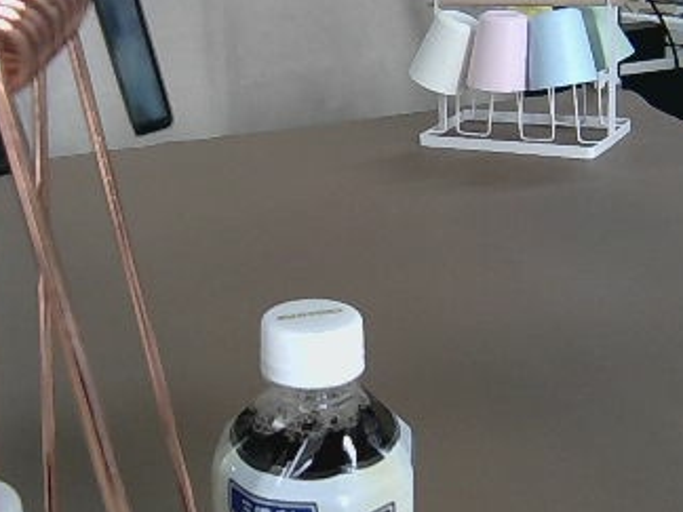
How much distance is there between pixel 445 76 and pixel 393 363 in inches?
22.01

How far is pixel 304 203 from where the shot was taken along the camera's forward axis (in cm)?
106.5

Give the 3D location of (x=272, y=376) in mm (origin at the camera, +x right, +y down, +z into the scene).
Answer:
(-20, 35, 280)

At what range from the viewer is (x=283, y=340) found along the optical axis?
27.5 centimetres

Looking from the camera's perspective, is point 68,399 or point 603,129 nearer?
point 68,399

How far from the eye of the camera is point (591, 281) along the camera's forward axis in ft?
2.652

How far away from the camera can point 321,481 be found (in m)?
0.275

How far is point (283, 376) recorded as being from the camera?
0.911 feet

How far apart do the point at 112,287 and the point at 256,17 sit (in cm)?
113.9

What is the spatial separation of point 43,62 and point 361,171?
1.013 metres

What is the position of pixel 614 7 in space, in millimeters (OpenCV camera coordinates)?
(321, -293, 1153)

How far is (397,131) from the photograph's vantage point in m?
1.317

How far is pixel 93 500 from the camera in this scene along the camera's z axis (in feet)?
1.890

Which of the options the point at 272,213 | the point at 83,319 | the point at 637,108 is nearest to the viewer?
the point at 83,319

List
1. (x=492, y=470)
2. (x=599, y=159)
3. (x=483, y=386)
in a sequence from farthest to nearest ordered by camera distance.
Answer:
(x=599, y=159) > (x=483, y=386) > (x=492, y=470)

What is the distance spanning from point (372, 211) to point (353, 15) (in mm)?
1003

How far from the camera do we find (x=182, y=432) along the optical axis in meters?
0.640

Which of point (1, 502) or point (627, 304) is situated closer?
point (1, 502)

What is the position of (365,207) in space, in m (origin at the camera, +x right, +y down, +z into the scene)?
(0.025, -0.051, 1.031)

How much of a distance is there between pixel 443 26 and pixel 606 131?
0.784 feet

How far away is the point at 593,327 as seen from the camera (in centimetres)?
73.2

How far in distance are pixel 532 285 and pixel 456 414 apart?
210 mm

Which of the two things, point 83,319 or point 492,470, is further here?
point 83,319
